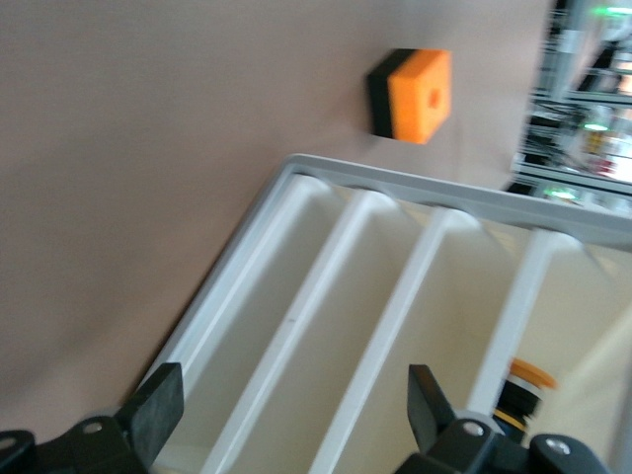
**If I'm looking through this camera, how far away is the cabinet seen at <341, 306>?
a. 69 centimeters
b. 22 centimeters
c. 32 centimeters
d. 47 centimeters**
c.

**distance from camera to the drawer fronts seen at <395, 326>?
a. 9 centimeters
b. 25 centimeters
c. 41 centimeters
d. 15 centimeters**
b.

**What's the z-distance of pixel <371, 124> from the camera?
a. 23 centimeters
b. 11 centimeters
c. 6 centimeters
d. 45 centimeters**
d.

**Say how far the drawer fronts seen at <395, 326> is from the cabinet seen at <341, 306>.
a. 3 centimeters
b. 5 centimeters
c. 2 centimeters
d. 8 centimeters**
d.

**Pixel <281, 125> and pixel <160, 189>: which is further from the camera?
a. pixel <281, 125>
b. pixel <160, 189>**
a.

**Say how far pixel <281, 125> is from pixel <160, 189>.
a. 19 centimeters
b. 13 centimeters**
b.

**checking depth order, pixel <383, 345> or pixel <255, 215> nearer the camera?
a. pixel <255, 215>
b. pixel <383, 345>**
b.

